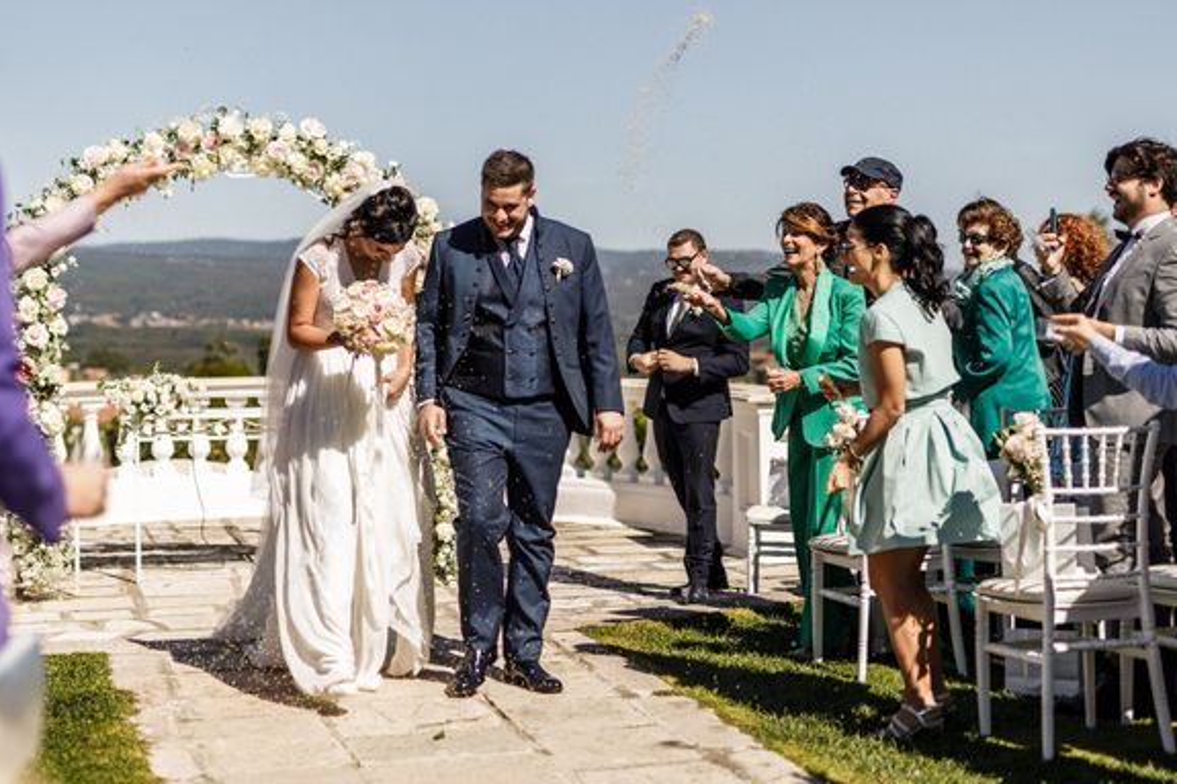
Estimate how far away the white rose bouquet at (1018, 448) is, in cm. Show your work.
Edges: (1016, 412), (1030, 495)
Actual span ≈ 28.9 cm
Apparent span = √((1030 - 1016)² + (495 - 412)²) = 84 px
Focal length ≈ 1670 px
Distance from the camera = focal length × actual span / apparent span = 1670 × 28.9 / 84 = 574.6 cm
